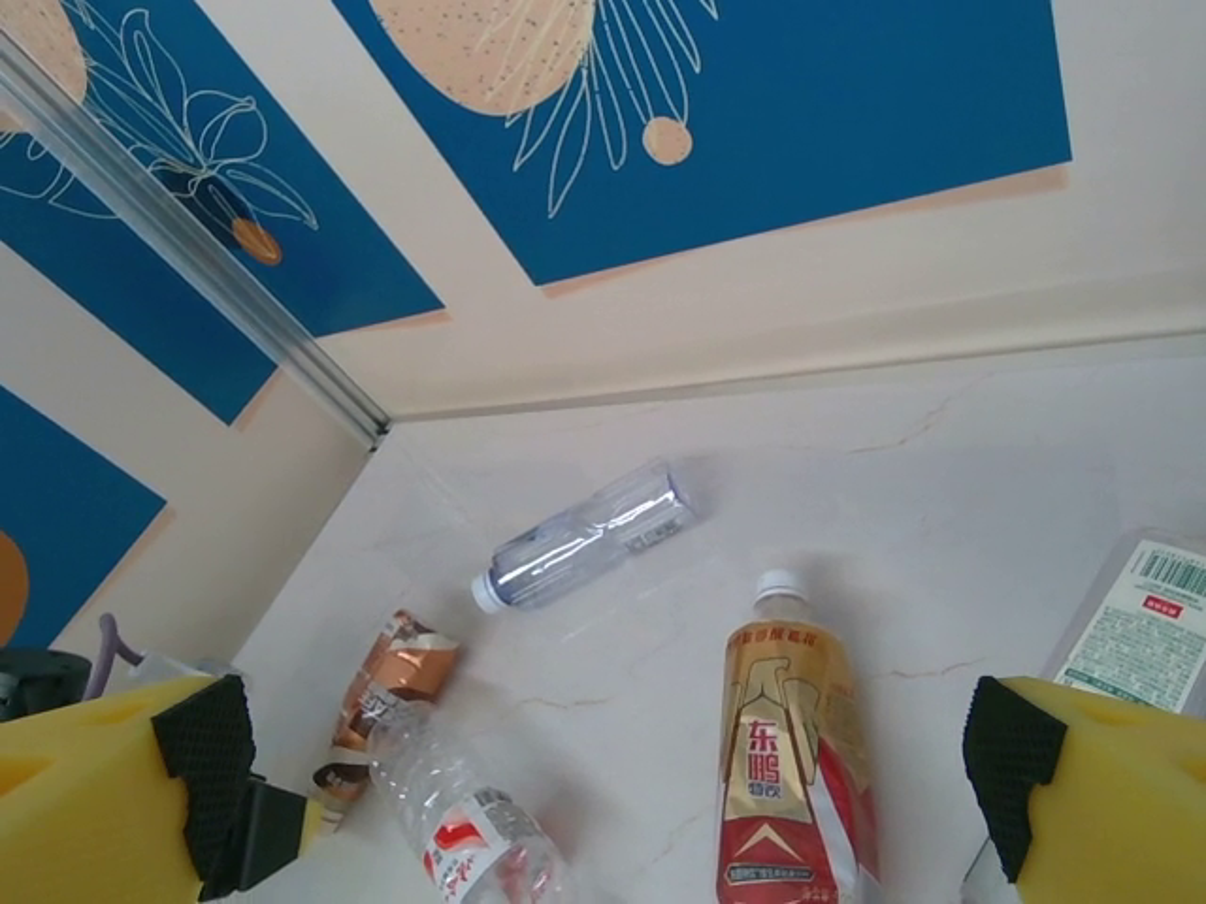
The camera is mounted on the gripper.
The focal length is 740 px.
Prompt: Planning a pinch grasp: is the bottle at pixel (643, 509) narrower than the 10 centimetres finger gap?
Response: yes

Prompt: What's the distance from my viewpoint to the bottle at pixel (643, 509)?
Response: 54.0 centimetres

